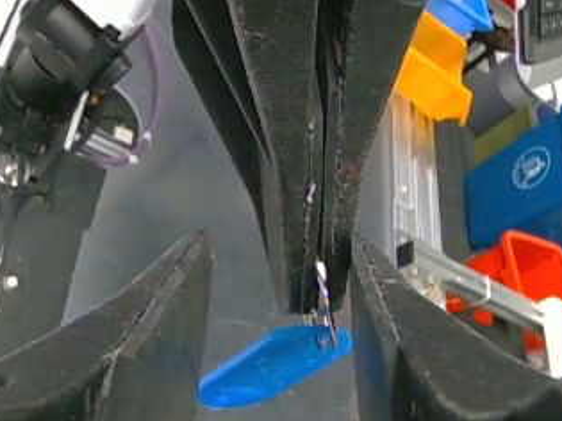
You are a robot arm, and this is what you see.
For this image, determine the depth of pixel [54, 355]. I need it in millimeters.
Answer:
86 mm.
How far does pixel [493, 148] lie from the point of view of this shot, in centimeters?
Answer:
269.9 cm.
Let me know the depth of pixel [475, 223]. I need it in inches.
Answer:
96.2 in.
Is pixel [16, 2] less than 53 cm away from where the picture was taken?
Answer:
No.
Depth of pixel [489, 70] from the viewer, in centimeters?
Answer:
270.8 cm.
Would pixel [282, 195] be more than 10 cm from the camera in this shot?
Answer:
Yes.
